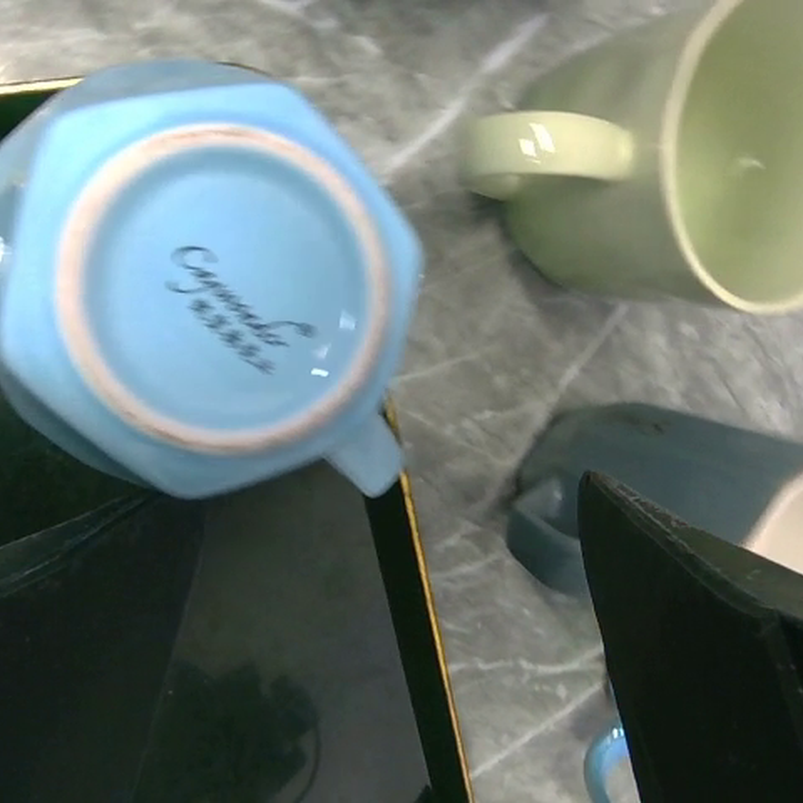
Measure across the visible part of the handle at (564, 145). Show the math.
True span ≈ 4.3 cm
Endpoints: (463, 163), (629, 134)
Span in pixels = sqrt((629 - 463)^2 + (163 - 134)^2) = 169 px
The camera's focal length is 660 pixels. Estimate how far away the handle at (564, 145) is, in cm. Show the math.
Distance = focal length * true span / span in pixels = 660 * 4.3 / 169 = 16.8 cm
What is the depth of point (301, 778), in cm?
24.9
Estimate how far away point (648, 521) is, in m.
0.11
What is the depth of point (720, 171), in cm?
23.4
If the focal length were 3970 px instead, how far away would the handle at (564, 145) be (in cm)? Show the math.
Distance = focal length * true span / span in pixels = 3970 * 4.3 / 169 = 101.0 cm
